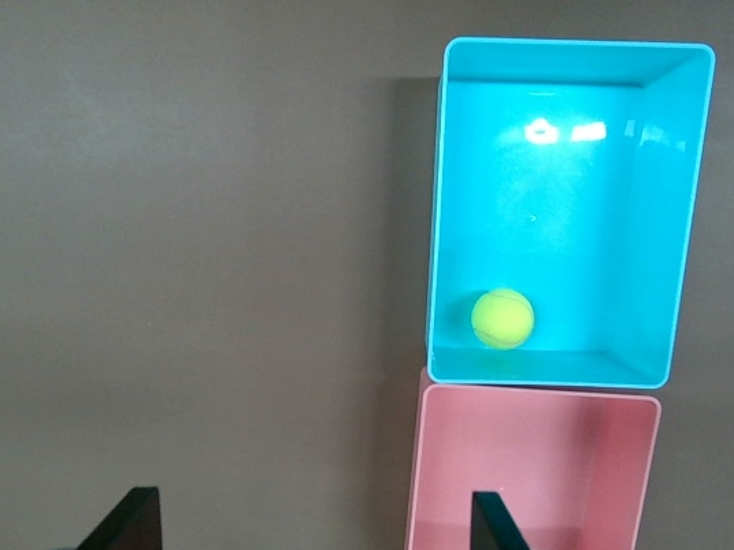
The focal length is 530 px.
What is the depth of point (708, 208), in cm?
58.7
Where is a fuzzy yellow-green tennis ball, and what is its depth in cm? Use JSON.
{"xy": [503, 318], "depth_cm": 55.4}
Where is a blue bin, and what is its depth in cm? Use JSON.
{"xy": [568, 140], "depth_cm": 57.8}
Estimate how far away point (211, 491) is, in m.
0.67
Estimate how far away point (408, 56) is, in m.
0.56
